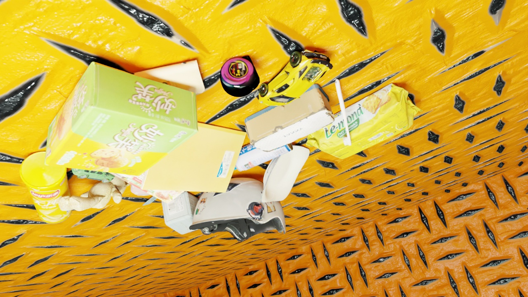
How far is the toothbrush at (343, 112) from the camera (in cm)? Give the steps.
Edges: (337, 79), (347, 145)
Physical span across the line of sight ≈ 13.8 cm
Span in the image = √((347 − 337)² + (145 − 79)²) = 67 px
Focal length ≈ 380 px
Depth = focal length × physical span ÷ span in the image = 380 × 13.8 ÷ 67 = 78.3 cm
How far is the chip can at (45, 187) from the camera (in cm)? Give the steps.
Edges: (33, 153), (65, 219)
Physical span across the line of sight ≈ 14.3 cm
Span in the image = √((65 − 33)² + (219 − 153)²) = 73 px
Depth = focal length × physical span ÷ span in the image = 380 × 14.3 ÷ 73 = 74.4 cm
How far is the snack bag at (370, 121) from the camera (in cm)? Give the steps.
Edges: (307, 145), (407, 91)
Physical span across the line of sight ≈ 26.6 cm
Span in the image = √((407 − 307)² + (145 − 91)²) = 114 px
Depth = focal length × physical span ÷ span in the image = 380 × 26.6 ÷ 114 = 88.7 cm
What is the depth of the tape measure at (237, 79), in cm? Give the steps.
Edges: (239, 57), (239, 97)
Physical span across the line of sight ≈ 6.1 cm
Span in the image = 97 − 57 = 40 px
Depth = focal length × physical span ÷ span in the image = 380 × 6.1 ÷ 40 = 58.0 cm
